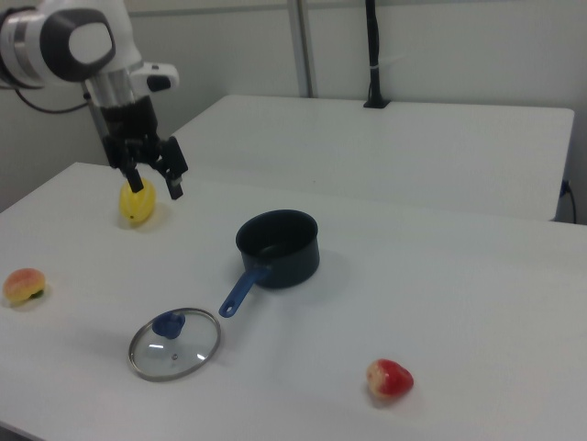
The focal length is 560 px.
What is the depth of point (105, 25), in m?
0.727
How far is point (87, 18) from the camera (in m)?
0.702
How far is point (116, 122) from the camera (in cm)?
82.2
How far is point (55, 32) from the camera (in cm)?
67.2
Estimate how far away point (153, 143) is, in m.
0.849
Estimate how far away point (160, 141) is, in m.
0.845
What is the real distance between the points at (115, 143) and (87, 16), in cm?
24.1
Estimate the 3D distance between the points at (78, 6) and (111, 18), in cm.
5.2
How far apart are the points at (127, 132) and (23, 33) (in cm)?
19.7
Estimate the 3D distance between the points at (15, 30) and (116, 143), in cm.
24.8
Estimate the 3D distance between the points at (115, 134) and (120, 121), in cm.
2.6
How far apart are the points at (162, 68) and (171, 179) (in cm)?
16.8
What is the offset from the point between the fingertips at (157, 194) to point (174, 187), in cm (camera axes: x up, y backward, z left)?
0.8, 4.5, -3.8
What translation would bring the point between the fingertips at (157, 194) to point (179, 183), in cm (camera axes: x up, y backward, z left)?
1.6, 4.0, -4.5
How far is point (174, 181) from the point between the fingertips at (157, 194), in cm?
6.5
